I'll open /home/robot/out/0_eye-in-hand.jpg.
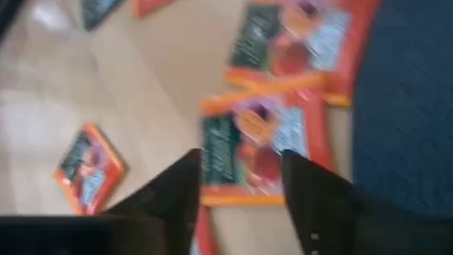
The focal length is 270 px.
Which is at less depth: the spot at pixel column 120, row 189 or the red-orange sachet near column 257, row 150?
The red-orange sachet near column 257, row 150
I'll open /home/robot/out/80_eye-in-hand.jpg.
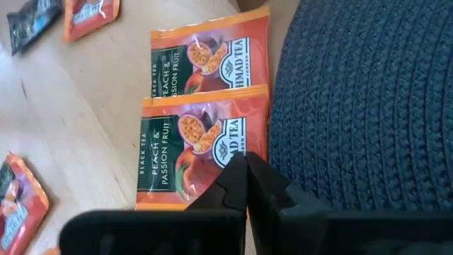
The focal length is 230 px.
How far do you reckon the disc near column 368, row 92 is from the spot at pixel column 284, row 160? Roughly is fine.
Approximately 5 cm
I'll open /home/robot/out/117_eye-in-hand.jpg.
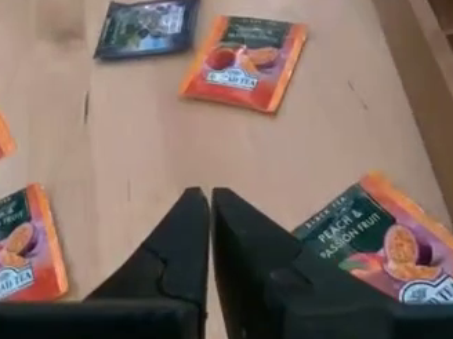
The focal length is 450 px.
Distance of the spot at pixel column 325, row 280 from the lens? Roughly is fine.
Approximately 7 cm
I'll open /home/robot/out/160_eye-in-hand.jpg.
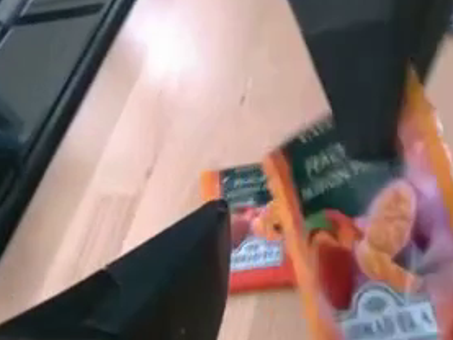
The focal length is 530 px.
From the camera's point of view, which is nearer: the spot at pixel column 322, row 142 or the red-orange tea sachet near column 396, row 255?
The red-orange tea sachet near column 396, row 255
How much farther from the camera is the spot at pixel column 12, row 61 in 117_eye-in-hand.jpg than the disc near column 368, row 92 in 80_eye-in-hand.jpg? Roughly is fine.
24 cm
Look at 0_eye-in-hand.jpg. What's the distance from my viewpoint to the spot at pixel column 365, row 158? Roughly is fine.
Approximately 12 cm
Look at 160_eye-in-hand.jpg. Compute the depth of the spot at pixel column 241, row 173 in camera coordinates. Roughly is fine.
Approximately 31 cm
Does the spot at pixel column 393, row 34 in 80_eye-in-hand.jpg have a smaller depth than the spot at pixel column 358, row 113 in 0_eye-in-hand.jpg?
Yep
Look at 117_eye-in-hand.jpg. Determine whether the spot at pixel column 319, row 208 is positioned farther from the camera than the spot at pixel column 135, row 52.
Nope
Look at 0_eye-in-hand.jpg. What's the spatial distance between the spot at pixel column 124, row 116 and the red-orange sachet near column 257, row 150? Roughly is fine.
Approximately 13 cm
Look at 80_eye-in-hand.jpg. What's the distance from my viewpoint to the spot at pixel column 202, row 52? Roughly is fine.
Approximately 14 cm
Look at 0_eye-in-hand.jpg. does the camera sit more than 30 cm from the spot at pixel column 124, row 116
Nope
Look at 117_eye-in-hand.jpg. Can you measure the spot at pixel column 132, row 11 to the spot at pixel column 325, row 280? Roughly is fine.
Approximately 32 cm
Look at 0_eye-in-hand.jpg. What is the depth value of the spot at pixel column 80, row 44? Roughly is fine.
Approximately 29 cm
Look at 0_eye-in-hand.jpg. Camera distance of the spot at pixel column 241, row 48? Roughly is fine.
Approximately 17 cm
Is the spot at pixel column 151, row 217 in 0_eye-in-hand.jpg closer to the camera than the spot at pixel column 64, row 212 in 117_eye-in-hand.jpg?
Yep
